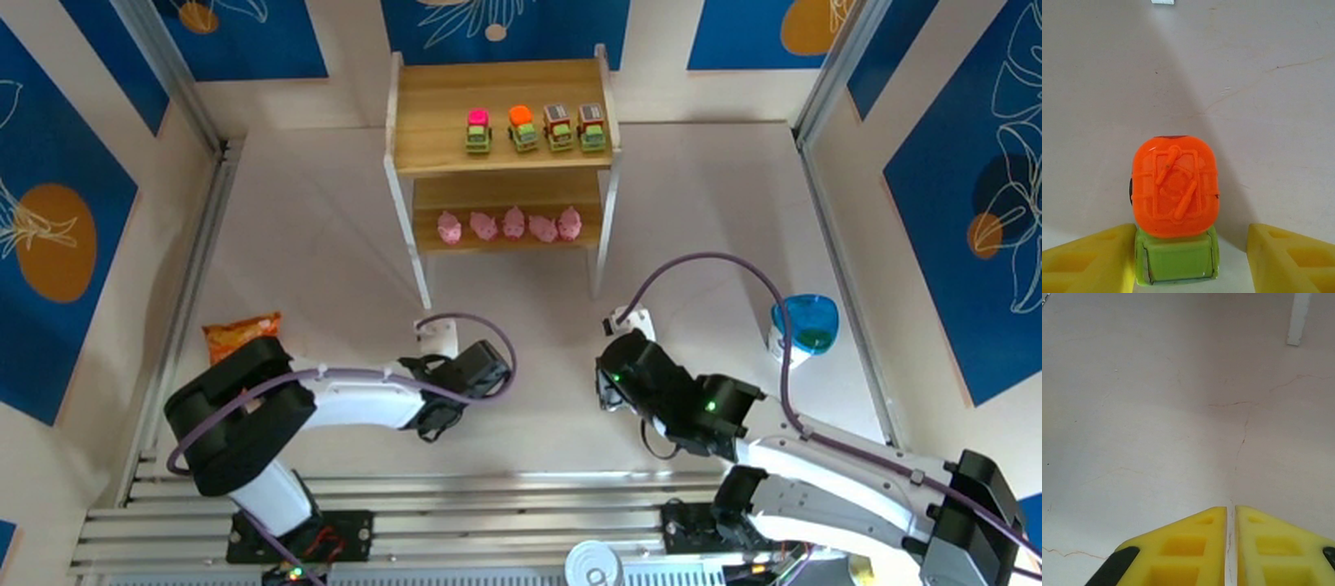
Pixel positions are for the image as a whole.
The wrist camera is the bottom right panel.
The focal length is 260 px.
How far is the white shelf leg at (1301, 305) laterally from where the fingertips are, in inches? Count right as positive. 2.0
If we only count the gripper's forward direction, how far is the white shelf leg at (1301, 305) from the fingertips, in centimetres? 14.4
